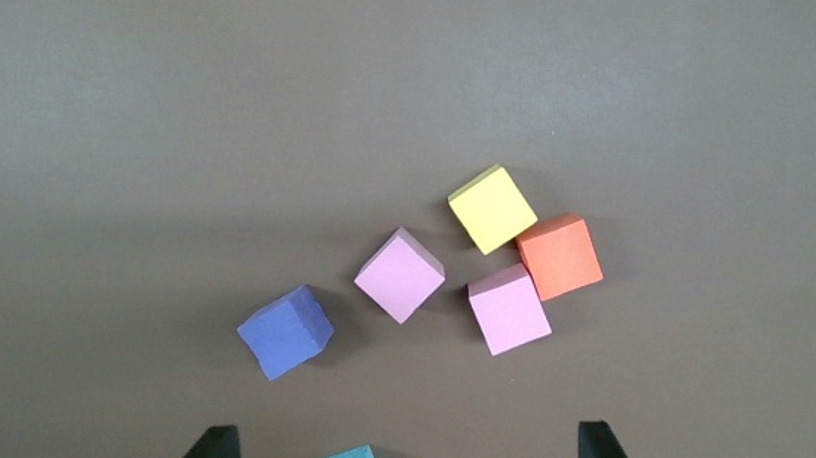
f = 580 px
To help a person at the camera spot the purple block at 288,331, should I tell them it's left or right of the pink block at 506,304? Answer: left
If the pink block at 506,304 and the purple block at 288,331 swapped places, which one would move leftward in the picture, the purple block at 288,331 or the pink block at 506,304? Answer: the pink block
